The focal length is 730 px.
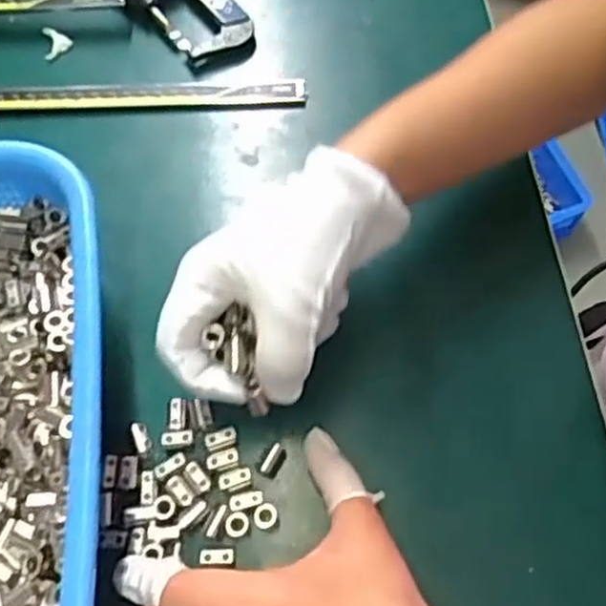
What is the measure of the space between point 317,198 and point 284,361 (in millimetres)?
71

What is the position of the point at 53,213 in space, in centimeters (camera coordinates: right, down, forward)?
(-12.6, -4.6, 37.2)

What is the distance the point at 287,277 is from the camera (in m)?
0.30

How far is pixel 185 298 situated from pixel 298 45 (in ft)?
0.74

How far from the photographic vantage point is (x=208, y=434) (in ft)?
1.20

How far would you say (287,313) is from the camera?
304 mm

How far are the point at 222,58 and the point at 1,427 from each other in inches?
10.14

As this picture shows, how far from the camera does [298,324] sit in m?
0.30

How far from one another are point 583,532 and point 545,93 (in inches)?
8.36

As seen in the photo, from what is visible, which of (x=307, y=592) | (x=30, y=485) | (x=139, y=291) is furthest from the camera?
(x=139, y=291)

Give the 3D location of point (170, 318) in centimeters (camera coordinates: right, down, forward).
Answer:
(-5.8, 0.6, 32.4)

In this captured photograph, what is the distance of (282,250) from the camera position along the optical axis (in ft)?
1.02

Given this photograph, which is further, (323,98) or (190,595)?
(323,98)

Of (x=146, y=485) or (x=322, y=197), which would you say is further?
(x=146, y=485)

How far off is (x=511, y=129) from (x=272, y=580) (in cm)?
23.3

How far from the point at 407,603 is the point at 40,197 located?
10.02 inches

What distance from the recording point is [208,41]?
1.516 ft

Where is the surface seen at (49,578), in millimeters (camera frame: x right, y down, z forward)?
(-101, 109, 314)

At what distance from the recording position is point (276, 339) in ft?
1.01

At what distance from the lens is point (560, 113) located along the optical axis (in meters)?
0.36

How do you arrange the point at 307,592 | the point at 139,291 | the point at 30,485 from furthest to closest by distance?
the point at 139,291 > the point at 30,485 > the point at 307,592

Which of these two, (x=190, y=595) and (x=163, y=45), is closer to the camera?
(x=190, y=595)

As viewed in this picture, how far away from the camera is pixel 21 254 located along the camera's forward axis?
0.39 m
